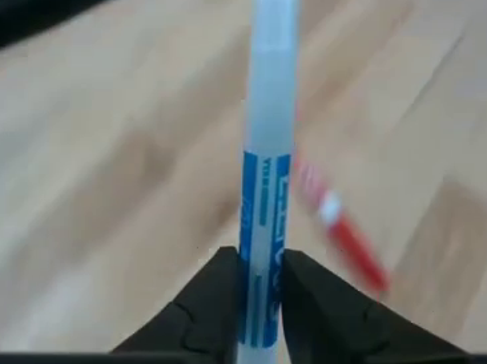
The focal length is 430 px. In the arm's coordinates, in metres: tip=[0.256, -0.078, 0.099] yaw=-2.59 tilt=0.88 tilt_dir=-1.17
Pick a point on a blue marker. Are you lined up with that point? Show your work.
Blue marker: pixel (262, 165)
Spot straight below the gripper: (262, 268)
Gap right in the image ≈ -0.007 m
Gap up in the image ≈ 0.012 m
Image right, in the arm's axes = (cos(yaw), sin(yaw)) = (cos(-2.59), sin(-2.59)) = (-0.852, -0.524)
Image up, in the arm's axes = (-sin(yaw), cos(yaw)) = (0.524, -0.852)
Move = gap right * image right + gap up * image up = -0.007 * (-0.852, -0.524) + 0.012 * (0.524, -0.852) = (0.012, -0.007) m
Target = tip + move = (0.256, -0.078) + (0.012, -0.007) = (0.268, -0.085) m
Length of the move = sqrt(0.012^2 + (-0.007)^2) = 0.014 m
Lined up (within 0.02 m)? 0.014 < 0.02, so yes
